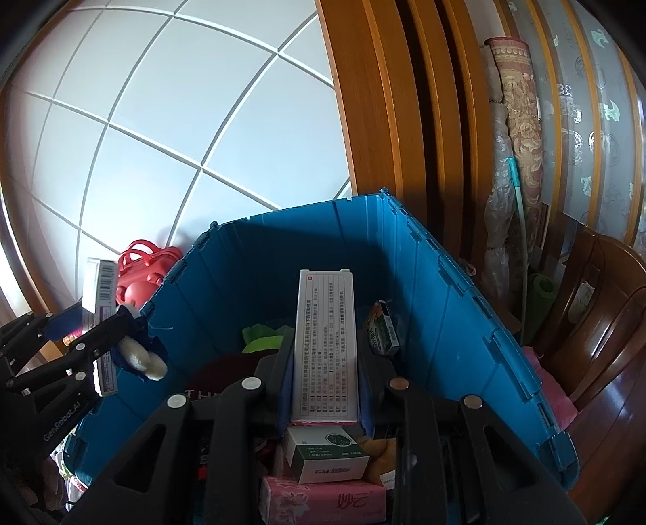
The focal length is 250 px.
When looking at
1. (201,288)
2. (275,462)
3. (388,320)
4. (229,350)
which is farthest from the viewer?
(388,320)

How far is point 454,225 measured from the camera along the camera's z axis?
0.72 meters

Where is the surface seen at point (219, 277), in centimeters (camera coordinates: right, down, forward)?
(-21.3, 0.8, 48.0)

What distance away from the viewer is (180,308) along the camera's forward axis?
0.34 meters

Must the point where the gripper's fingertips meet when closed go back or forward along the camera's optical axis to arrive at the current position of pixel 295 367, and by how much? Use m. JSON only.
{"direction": "back", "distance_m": 0.037}

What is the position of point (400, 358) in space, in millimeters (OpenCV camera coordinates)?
(146, 160, 432)

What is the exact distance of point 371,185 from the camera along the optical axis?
65.4 centimetres

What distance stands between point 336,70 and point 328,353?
2.181 ft

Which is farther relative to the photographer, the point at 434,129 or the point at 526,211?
the point at 526,211

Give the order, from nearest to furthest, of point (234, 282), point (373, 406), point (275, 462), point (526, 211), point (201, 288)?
point (373, 406) < point (275, 462) < point (201, 288) < point (234, 282) < point (526, 211)

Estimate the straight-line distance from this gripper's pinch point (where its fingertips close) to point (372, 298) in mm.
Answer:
512

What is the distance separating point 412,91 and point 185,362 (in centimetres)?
77.2

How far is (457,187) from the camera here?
2.151 feet

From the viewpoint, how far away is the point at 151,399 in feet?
0.73

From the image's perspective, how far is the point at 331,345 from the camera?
9.8 centimetres

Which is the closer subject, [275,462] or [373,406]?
[373,406]

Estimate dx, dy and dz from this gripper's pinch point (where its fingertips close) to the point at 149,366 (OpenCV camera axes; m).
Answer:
(-0.135, 0.036, 0.018)

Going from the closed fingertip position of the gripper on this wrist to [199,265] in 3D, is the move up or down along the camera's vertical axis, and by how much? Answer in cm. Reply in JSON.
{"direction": "up", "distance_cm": 5.1}

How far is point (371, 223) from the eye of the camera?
538mm

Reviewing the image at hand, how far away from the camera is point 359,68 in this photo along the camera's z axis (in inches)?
18.68

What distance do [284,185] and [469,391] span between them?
70.3cm

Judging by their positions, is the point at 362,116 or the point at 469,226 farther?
the point at 469,226

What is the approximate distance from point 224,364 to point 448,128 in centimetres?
76.8

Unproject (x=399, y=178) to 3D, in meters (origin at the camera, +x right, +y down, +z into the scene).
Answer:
(0.214, -0.262, 0.630)

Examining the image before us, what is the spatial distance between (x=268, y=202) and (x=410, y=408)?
748 mm

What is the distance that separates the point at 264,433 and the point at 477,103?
878mm

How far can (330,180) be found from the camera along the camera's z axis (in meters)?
0.73
